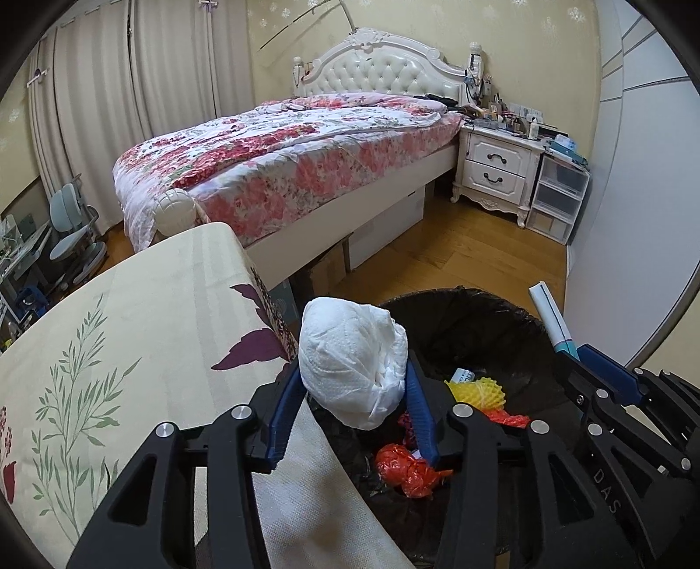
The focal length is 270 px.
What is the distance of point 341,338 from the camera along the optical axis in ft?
0.30

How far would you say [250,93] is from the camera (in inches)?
91.16

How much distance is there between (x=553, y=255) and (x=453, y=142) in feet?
2.98

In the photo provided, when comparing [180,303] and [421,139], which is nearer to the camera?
[180,303]

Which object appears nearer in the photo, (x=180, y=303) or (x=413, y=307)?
(x=180, y=303)

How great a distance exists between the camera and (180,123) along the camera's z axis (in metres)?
1.90

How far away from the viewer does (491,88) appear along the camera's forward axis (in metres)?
1.30

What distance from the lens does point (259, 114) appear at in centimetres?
175.9

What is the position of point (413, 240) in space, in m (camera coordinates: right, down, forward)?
(0.325, -0.280, 1.364)

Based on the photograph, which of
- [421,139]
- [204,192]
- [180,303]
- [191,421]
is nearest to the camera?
[191,421]

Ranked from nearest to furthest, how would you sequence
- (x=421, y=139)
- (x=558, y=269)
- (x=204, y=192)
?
1. (x=204, y=192)
2. (x=421, y=139)
3. (x=558, y=269)

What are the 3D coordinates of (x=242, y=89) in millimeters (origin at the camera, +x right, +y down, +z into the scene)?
(-1239, -2330, 2203)

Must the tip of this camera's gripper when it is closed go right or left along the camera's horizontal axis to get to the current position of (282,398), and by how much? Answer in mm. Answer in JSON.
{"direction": "left", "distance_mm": 24}

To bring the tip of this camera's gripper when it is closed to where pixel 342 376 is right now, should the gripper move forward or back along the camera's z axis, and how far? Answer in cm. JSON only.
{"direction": "back", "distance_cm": 4.1}

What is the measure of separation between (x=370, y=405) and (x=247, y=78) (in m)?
3.47

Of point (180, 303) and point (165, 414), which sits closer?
point (165, 414)

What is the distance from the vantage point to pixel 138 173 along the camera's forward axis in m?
0.72

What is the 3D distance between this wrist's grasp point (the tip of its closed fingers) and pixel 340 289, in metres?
0.99

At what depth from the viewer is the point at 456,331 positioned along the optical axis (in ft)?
1.02

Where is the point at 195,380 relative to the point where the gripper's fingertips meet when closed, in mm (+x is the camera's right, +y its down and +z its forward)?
(-102, 22, 18)

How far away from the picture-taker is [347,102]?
1373 millimetres

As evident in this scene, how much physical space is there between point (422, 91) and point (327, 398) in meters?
2.23

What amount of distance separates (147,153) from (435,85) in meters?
2.03

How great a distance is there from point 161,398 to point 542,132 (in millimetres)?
2065

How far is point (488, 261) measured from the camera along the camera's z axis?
1.22 meters

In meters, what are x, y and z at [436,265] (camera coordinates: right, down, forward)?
(0.398, -0.137, 1.215)

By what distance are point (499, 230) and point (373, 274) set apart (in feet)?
2.92
